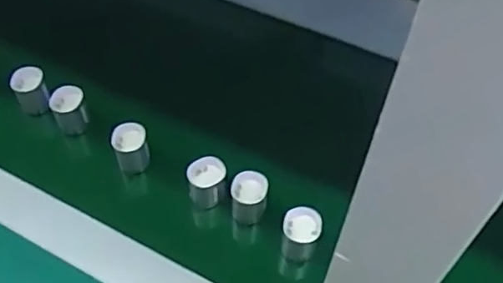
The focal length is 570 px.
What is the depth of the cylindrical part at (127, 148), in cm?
50.2
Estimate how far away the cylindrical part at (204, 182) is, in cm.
47.7
